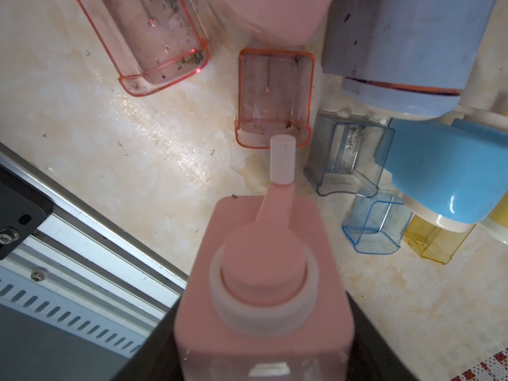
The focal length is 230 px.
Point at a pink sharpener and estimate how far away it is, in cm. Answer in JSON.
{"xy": [266, 254], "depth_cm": 7.6}
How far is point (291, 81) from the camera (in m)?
0.187
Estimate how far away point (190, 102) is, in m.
0.180
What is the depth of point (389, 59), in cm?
11.6
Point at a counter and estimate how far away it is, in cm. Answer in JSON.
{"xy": [108, 128], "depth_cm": 17.8}
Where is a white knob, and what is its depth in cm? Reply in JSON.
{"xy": [283, 161], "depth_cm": 12.1}
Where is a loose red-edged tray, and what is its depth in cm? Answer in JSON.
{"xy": [140, 32], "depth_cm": 15.6}
